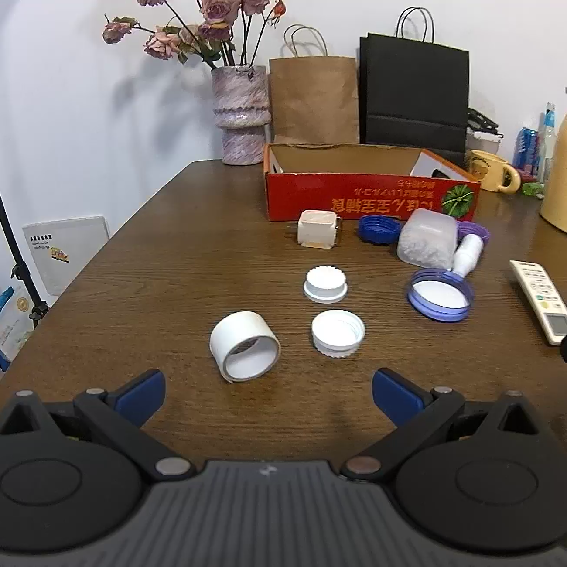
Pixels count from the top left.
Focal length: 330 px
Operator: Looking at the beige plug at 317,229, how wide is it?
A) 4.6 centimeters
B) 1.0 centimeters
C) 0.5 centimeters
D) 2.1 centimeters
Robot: A) 4.6 centimeters
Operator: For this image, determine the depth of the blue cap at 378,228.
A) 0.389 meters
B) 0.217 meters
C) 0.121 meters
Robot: A) 0.389 meters
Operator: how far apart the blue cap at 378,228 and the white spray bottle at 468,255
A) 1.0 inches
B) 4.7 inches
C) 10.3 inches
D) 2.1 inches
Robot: B) 4.7 inches
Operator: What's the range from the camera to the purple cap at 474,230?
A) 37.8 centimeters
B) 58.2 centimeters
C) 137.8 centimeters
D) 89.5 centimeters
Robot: A) 37.8 centimeters
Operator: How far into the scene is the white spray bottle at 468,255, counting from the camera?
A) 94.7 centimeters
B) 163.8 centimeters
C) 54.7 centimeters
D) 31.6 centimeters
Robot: D) 31.6 centimeters
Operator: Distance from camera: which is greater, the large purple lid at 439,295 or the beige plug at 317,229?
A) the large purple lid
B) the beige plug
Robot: B) the beige plug
